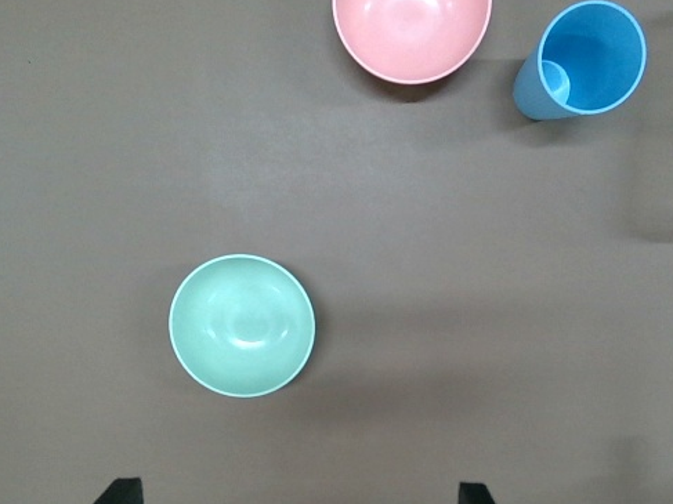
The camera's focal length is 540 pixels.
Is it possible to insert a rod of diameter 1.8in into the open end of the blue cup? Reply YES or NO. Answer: YES
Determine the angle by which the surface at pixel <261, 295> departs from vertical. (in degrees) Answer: 81
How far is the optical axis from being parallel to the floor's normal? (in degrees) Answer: 4
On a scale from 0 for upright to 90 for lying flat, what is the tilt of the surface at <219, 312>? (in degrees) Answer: 68
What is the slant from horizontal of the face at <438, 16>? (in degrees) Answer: 22
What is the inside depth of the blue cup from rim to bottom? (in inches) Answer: 4.1
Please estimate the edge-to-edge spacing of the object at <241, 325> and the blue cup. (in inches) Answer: 10.1
